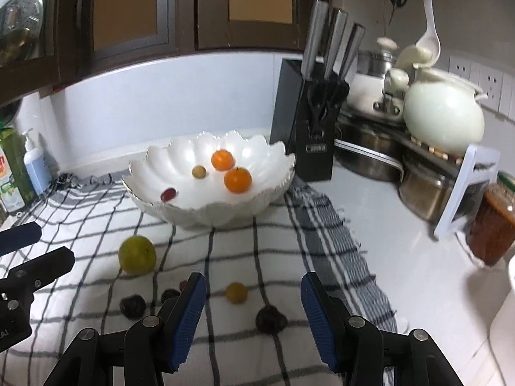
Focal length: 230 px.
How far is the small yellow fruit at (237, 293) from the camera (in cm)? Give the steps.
True size ≈ 2.4 cm
Edge pixels: (224, 292), (247, 294)
Size in the image = sqrt((247 - 224)^2 + (294 - 292)^2) = 23 px
Distance = focal length * true size / size in the image = 230 * 2.4 / 23 = 24.0 cm
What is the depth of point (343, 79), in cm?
31.1
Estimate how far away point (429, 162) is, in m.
0.292
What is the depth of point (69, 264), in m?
0.120
